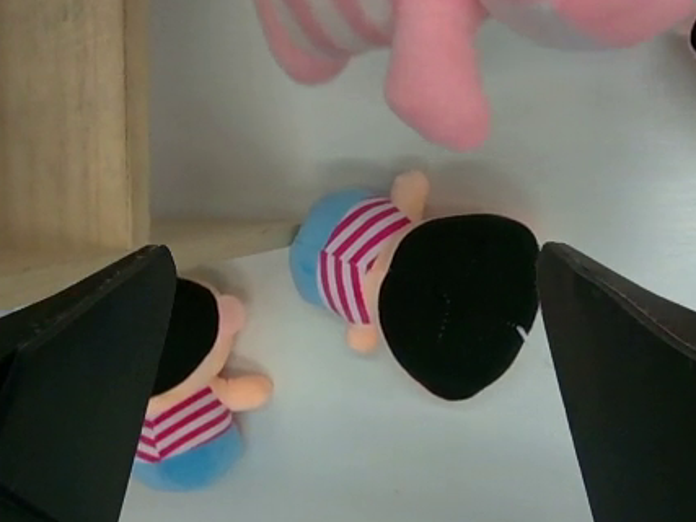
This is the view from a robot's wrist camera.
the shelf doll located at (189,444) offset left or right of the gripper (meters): left: 0.120
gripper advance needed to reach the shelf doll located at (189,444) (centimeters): 7.1
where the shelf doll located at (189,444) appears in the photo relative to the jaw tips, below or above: below
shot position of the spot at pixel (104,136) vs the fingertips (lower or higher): higher
